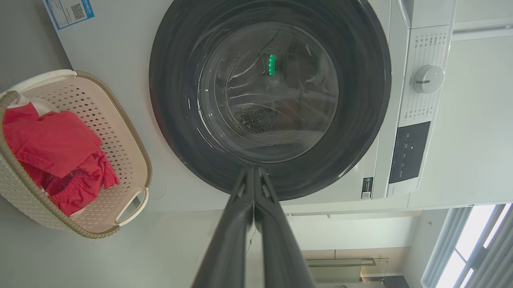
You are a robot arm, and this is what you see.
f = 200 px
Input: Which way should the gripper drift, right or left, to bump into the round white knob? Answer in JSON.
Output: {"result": "right"}
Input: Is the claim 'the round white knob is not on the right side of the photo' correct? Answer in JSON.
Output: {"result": "no"}
